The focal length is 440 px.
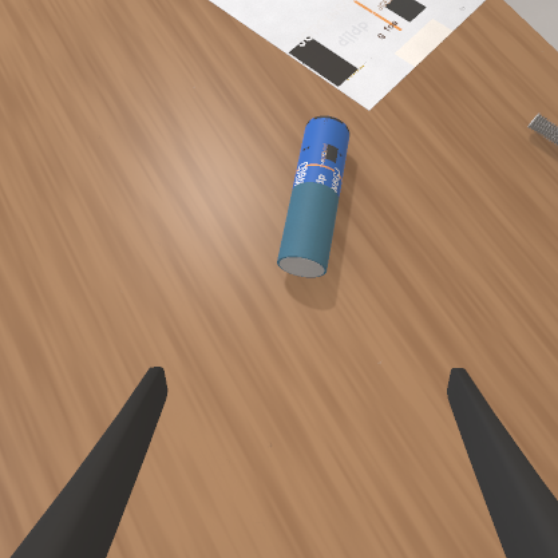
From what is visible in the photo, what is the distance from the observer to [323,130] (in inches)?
7.61

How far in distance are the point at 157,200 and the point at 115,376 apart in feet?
0.269

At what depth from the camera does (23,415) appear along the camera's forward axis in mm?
176

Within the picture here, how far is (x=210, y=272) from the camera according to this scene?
0.194m

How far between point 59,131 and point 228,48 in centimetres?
9.7

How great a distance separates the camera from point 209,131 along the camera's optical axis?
22.3 cm

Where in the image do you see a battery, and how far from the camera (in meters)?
(315, 198), 0.181 meters

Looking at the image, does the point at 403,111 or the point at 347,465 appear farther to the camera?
the point at 403,111

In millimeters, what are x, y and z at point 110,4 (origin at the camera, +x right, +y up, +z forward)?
(-93, 153, 259)

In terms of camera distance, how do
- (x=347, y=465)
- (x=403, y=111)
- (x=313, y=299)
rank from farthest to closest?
(x=403, y=111) → (x=313, y=299) → (x=347, y=465)

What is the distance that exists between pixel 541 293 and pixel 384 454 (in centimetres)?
9.7

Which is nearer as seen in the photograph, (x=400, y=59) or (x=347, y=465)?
(x=347, y=465)

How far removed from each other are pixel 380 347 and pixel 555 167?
0.126 m

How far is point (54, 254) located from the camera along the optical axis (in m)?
0.202

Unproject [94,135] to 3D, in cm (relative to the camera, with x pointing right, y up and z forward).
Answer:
(-9.0, 7.0, 22.5)

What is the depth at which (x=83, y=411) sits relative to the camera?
0.575 ft

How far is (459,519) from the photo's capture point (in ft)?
0.496

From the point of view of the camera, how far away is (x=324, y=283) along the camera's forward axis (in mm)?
189
